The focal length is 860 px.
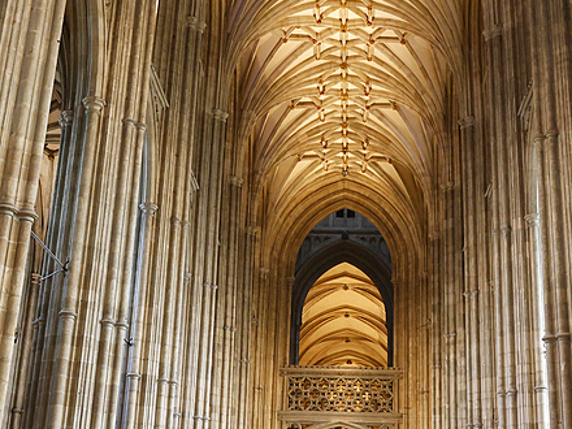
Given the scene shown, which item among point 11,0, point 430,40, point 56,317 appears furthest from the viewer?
point 430,40

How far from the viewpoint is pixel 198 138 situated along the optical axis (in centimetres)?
2582

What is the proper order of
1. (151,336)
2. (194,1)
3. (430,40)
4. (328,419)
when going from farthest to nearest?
(328,419) → (430,40) → (194,1) → (151,336)

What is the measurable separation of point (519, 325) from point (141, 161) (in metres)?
9.02

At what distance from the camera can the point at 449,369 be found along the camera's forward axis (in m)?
31.2

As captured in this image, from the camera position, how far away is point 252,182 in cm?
3753

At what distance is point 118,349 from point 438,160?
21.0 m

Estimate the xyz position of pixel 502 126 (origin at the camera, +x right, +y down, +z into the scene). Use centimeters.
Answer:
(550, -223, 2163)

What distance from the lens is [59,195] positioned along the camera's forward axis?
15129mm

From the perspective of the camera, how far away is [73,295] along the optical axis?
1443 centimetres

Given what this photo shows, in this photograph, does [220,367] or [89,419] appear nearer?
[89,419]

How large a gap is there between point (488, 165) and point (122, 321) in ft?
41.3

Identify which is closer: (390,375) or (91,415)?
(91,415)

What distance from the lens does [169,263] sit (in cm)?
2176

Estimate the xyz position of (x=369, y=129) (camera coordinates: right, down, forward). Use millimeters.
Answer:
(3828, -3859, 39003)

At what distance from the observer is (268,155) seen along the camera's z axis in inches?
1514

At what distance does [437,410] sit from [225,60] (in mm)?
15547

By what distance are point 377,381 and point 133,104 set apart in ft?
83.0

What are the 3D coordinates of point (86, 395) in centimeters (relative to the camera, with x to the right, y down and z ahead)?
(-334, 306, 1471)

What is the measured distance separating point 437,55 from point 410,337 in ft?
44.4

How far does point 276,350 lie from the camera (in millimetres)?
39665

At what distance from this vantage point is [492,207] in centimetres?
2326

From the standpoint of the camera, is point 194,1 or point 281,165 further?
point 281,165
